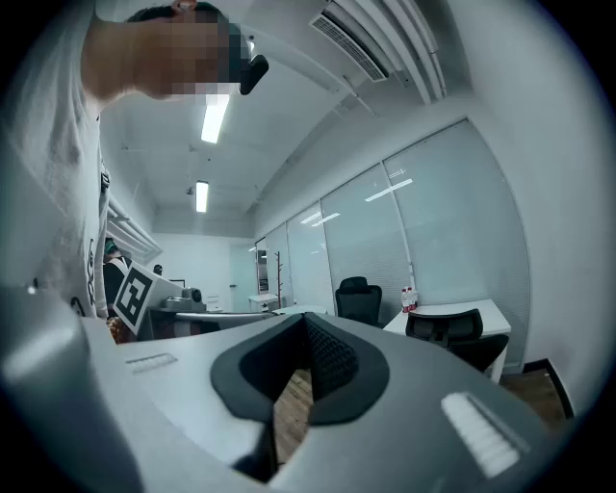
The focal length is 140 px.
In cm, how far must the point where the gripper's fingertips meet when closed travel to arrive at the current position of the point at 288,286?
276.6

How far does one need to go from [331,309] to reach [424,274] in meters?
1.260

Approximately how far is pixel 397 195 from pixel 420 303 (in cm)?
104.3

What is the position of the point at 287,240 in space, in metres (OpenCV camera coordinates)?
(-0.413, -0.088, 2.790)

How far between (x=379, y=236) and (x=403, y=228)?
0.862ft

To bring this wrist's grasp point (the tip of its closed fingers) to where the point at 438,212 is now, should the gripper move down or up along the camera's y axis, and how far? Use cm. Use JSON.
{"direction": "up", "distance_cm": 32.9}

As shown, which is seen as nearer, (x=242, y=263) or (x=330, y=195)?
(x=330, y=195)

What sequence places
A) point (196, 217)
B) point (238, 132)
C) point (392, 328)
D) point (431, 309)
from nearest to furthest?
1. point (392, 328)
2. point (431, 309)
3. point (238, 132)
4. point (196, 217)

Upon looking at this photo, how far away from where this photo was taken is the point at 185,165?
184.0 centimetres

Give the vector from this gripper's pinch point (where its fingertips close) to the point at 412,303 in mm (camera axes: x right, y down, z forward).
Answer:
(818, 409, 844)

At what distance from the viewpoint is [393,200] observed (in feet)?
4.300

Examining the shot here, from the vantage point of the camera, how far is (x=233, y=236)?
3.861 meters

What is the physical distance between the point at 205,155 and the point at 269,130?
3.648 feet

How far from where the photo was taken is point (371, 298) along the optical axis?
48.44 inches

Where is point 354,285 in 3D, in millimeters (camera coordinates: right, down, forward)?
(447, 396, 1351)

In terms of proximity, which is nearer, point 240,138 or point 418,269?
point 418,269

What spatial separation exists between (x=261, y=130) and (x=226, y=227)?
2.908 m

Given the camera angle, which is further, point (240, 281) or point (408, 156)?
point (240, 281)

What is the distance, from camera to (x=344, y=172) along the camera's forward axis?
1759 mm

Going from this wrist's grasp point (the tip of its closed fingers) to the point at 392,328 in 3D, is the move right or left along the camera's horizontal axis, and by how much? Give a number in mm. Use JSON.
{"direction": "right", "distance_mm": 550}

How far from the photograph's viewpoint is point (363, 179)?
1.569 metres

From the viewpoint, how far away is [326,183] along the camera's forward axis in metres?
1.999

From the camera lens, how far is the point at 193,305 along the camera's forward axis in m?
0.150

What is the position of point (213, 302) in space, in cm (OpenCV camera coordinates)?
(-246.7, 150.3, 322.7)

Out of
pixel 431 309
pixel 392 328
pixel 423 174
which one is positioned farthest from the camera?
pixel 423 174

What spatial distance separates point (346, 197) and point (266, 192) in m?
2.387

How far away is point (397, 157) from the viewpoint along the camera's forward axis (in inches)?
48.75
